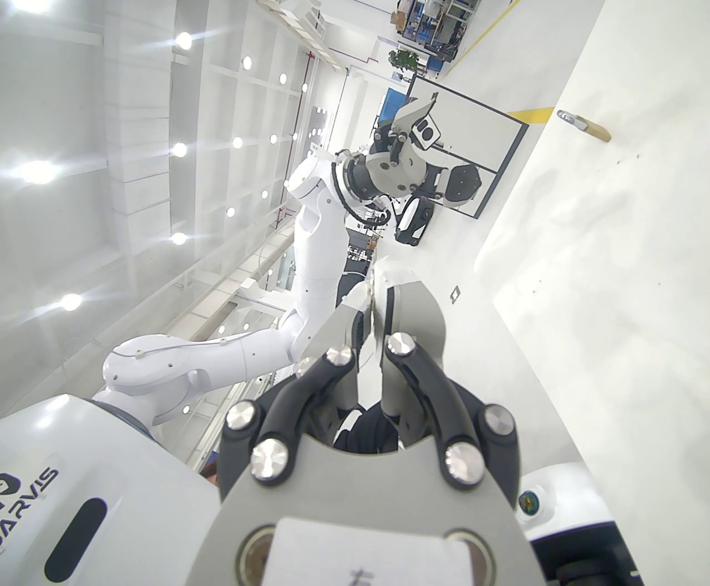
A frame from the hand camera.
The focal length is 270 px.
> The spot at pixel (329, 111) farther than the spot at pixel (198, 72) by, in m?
2.58
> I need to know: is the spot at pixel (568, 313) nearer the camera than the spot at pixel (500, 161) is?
Yep.
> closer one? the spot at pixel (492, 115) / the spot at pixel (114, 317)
spot at pixel (492, 115)
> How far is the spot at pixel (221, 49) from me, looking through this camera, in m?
3.45
